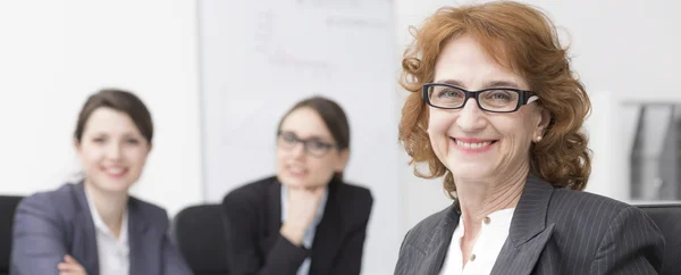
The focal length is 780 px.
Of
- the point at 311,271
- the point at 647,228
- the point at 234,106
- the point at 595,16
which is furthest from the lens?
the point at 595,16

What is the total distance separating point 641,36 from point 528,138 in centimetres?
334

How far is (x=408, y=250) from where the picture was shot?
1626mm

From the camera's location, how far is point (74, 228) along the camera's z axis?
2.79 metres

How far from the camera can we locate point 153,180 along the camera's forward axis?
4.00 m

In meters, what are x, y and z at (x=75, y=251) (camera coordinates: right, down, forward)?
(-0.93, 0.40, 2.75)

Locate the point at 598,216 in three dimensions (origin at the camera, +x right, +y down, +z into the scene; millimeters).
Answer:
(402, 123, 1219)

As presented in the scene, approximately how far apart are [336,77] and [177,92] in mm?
833

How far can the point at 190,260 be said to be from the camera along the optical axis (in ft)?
10.5

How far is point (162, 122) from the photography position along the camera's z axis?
4.01 m

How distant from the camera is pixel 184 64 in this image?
4.06m

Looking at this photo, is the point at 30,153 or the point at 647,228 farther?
the point at 30,153

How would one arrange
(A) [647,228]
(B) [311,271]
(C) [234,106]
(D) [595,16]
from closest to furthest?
(A) [647,228] → (B) [311,271] → (C) [234,106] → (D) [595,16]

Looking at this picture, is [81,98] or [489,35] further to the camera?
[81,98]

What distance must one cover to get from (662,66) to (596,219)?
3.50 metres

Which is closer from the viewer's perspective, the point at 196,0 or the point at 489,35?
the point at 489,35

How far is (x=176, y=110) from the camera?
4.04 metres

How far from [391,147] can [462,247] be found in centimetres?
252

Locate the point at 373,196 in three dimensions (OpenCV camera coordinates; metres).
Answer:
(0.17, 0.30, 3.97)

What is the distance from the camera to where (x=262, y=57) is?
148 inches

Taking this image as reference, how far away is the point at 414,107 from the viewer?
155 centimetres

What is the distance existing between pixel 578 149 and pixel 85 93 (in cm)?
303

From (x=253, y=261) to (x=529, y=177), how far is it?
76.9 inches
